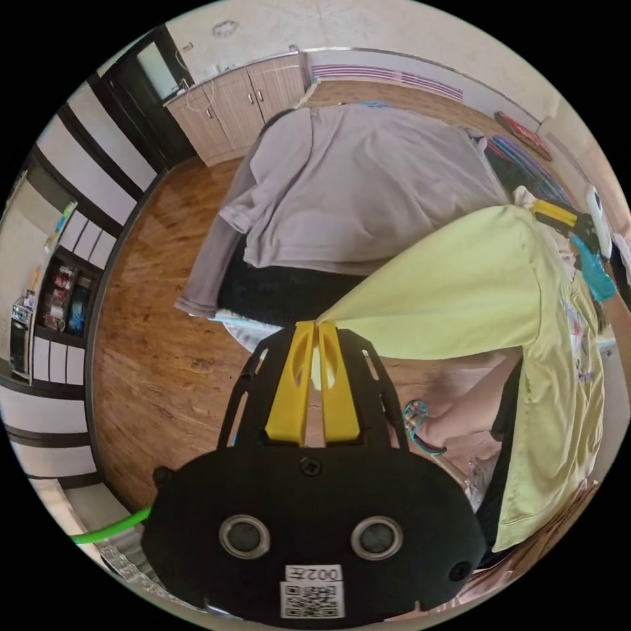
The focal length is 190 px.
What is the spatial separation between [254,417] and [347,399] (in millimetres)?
38

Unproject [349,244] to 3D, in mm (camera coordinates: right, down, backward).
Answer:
(40, -102, -232)

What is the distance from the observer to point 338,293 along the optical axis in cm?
24.4

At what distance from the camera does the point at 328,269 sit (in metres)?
0.244

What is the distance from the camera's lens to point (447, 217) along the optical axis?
0.214m

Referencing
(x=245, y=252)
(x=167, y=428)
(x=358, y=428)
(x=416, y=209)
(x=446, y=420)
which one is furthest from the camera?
(x=167, y=428)

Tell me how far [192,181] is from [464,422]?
8.727ft

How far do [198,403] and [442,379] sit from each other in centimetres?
128.3

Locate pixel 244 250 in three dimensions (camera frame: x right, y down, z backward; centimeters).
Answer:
(-11.1, -10.6, -25.4)

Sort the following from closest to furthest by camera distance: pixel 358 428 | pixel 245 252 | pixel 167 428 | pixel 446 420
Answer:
pixel 358 428
pixel 245 252
pixel 446 420
pixel 167 428

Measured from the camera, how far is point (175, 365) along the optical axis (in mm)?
915

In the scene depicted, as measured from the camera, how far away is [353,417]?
0.215ft

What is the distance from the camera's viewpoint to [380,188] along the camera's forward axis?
236mm

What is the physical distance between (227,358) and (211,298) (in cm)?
73.5

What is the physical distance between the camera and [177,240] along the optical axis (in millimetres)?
1135

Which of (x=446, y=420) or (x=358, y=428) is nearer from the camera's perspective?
(x=358, y=428)

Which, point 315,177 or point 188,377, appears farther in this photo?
point 188,377

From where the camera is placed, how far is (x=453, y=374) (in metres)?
0.746

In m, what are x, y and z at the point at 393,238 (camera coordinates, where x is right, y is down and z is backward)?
(0.097, -0.107, -0.216)

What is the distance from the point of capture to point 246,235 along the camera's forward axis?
10.28 inches

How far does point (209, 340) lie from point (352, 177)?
1010 millimetres

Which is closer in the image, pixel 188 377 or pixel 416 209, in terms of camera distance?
pixel 416 209

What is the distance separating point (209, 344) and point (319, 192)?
970 mm
